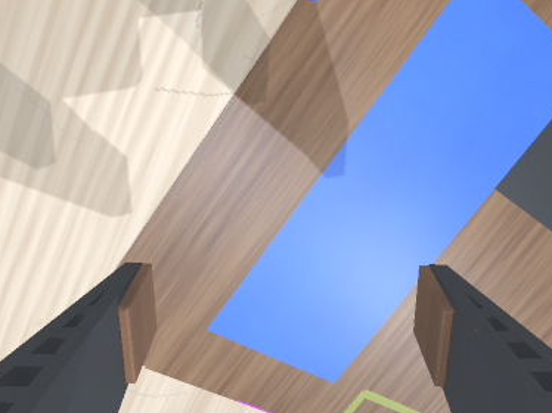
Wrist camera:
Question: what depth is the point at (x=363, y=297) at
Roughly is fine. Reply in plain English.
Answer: 19 centimeters.

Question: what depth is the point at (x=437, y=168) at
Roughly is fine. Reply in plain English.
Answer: 17 centimeters.

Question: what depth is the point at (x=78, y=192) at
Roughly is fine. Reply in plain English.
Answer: 15 centimeters.

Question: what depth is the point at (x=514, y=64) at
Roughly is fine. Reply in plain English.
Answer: 16 centimeters.

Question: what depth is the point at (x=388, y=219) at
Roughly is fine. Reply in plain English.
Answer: 18 centimeters.

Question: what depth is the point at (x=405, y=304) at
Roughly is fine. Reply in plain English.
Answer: 19 centimeters.

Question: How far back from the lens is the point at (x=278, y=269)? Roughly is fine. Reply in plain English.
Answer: Around 17 centimeters.

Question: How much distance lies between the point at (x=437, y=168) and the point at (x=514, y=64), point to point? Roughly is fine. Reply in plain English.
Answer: 4 centimeters

